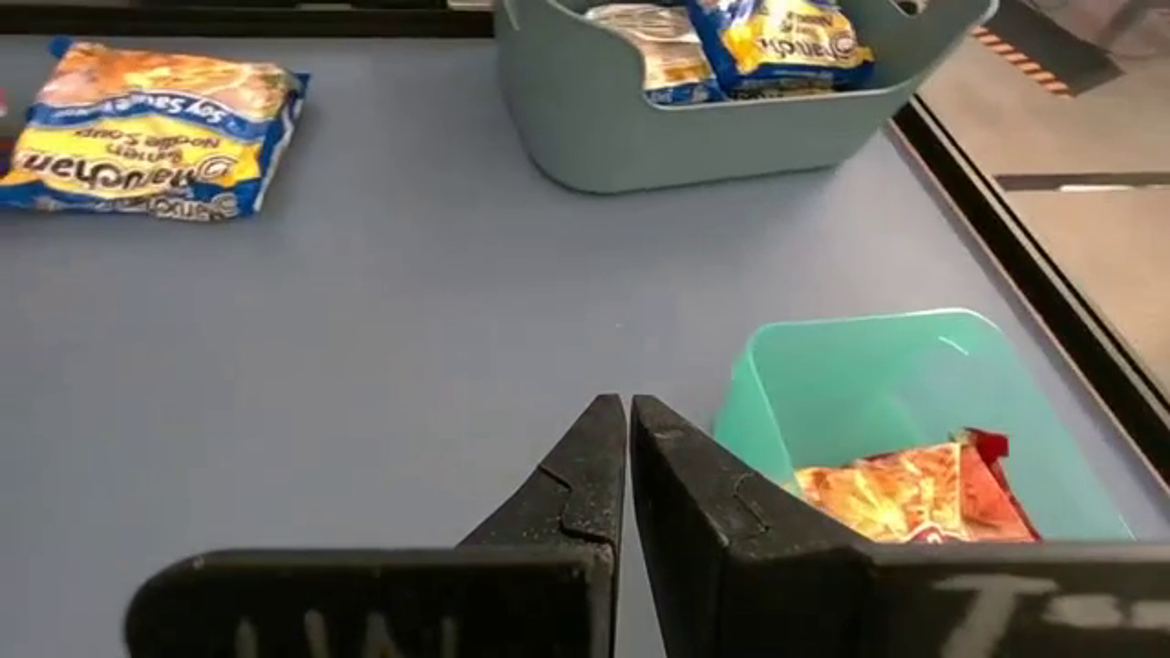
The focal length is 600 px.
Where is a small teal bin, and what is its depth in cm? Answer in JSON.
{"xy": [860, 366], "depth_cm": 27.9}
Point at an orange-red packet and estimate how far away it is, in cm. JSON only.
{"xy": [907, 494], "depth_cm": 23.7}
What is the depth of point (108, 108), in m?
0.305
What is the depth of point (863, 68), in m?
0.390
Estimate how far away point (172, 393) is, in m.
0.255
